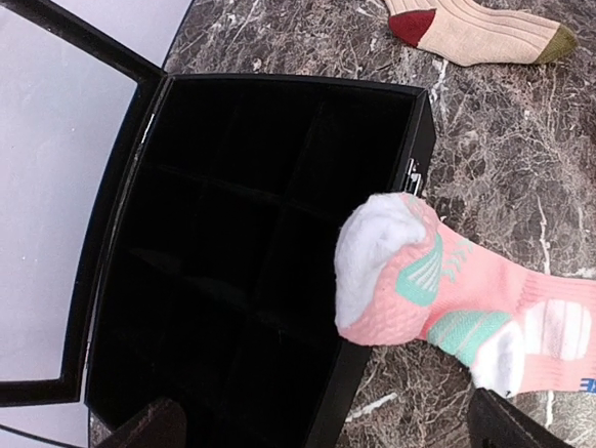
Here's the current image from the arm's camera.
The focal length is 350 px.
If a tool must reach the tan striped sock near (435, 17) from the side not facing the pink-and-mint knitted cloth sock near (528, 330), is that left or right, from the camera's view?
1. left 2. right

1. left

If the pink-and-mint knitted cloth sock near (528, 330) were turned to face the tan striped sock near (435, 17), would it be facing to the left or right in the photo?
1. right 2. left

2. left

